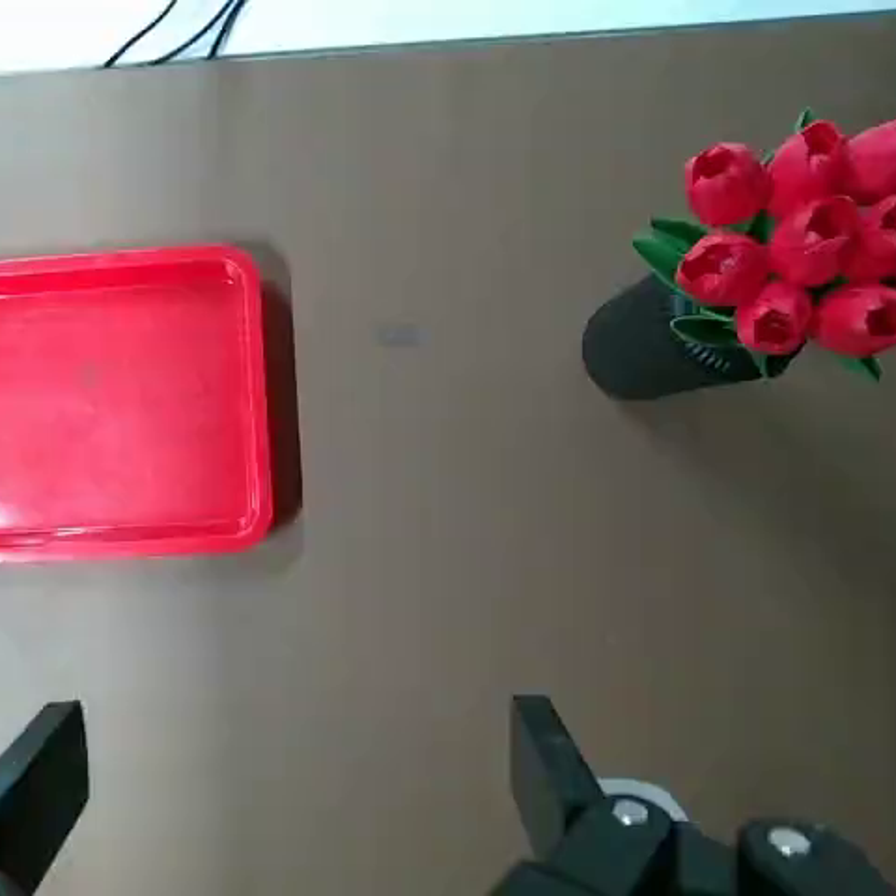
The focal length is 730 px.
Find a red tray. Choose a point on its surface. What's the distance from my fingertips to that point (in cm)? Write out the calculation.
Where the fingertips would meet: pixel (304, 704), depth ≈ 15.6 cm
Red tray: pixel (83, 400), depth ≈ 65.2 cm
Forward = object depth - fingertip depth = 65.2 - 15.6 = 49.6 cm
Right of the fingertips ≈ -22.7 cm
Down from the fingertips ≈ -10.1 cm
Total distance = sqrt(forward^2 + right^2 + down^2) = sqrt(49.6^2 + (-22.7)^2 + (-10.1)^2) = 55.5 cm
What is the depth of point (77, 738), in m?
0.136
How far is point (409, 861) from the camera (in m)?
0.643
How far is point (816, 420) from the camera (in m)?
0.630
